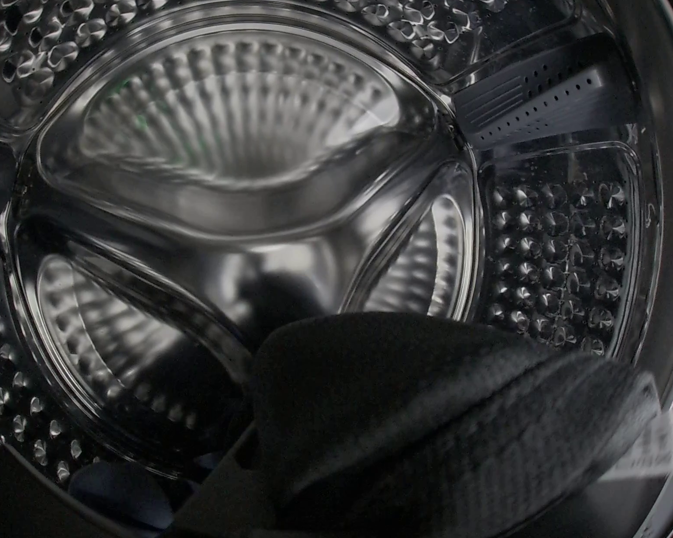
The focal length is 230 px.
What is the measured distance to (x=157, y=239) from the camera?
0.12 meters

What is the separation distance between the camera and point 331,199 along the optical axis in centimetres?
16.2

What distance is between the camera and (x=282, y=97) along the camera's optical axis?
154 millimetres

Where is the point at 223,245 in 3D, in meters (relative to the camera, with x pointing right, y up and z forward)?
(-0.076, 0.016, 0.140)

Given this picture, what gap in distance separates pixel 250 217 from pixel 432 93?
0.745 ft

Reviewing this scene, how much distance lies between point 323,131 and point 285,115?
0.109ft

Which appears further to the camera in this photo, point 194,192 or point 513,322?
point 513,322

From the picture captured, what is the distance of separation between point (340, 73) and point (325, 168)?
10.6 centimetres

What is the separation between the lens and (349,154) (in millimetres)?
172

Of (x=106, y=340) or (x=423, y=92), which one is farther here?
(x=423, y=92)

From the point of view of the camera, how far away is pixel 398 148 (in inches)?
7.64

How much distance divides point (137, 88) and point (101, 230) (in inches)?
5.04

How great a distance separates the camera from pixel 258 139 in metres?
0.15

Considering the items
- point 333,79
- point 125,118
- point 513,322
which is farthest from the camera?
point 513,322

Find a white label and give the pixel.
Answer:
(660, 446)

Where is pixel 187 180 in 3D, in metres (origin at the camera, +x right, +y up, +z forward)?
(-0.101, 0.062, 0.128)

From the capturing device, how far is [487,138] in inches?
6.71

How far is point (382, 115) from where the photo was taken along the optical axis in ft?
0.62
